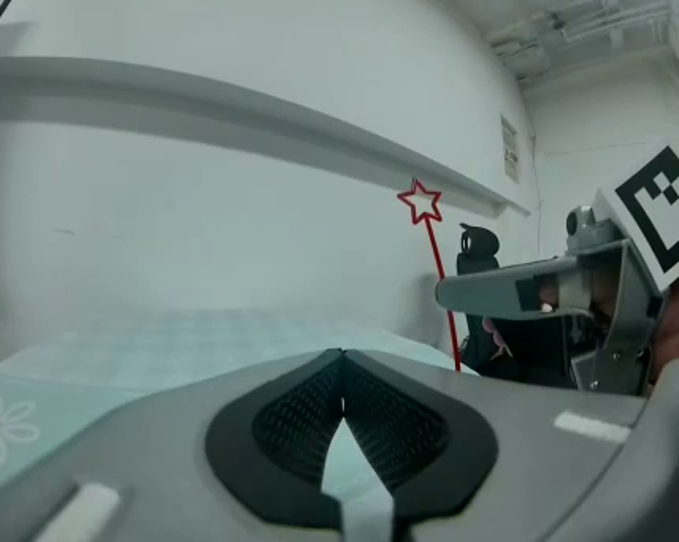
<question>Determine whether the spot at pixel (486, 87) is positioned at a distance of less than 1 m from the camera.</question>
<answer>Nope</answer>
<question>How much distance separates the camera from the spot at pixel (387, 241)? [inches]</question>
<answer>The spot at pixel (387, 241) sits about 47 in away.</answer>
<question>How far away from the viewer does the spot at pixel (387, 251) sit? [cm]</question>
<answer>The depth is 121 cm.</answer>
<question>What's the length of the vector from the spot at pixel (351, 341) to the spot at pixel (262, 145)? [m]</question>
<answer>Roughly 0.76 m in a straight line.</answer>
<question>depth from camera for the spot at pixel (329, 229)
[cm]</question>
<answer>The camera is 101 cm from the spot at pixel (329, 229).</answer>
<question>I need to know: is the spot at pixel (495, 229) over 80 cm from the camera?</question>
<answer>Yep</answer>
